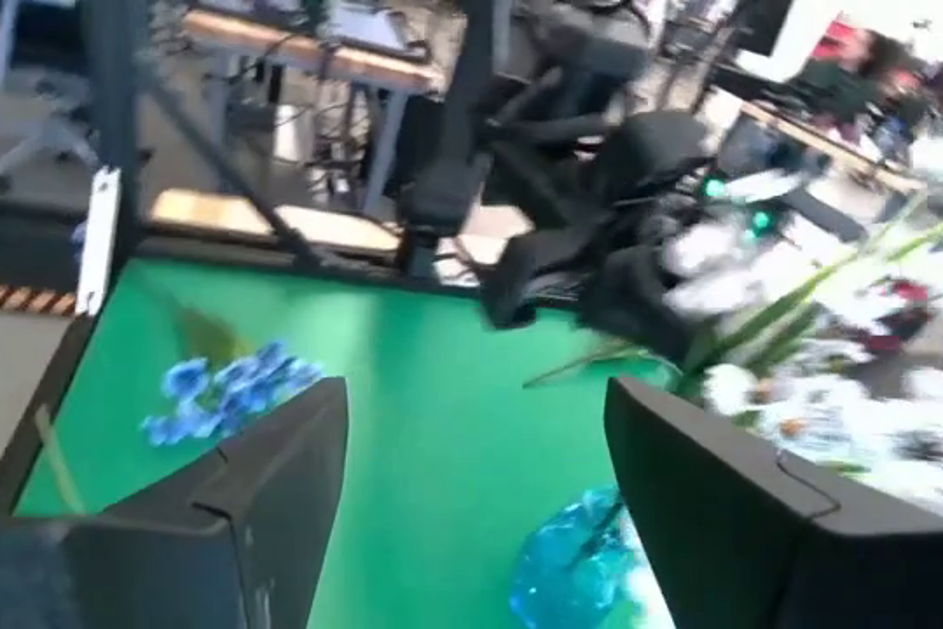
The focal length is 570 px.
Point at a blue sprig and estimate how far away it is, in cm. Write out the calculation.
Position in the image: (224, 399)
Opposite edges: (174, 405), (321, 374)
Size in the image = √((321 - 174)² + (405 - 374)²) = 150 px
True size ≈ 13.0 cm
Depth = focal length · true size / size in the image = 570 · 13.0 / 150 = 49.4 cm
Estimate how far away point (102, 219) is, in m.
0.604
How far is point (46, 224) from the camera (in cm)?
65.8
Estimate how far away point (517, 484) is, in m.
0.546
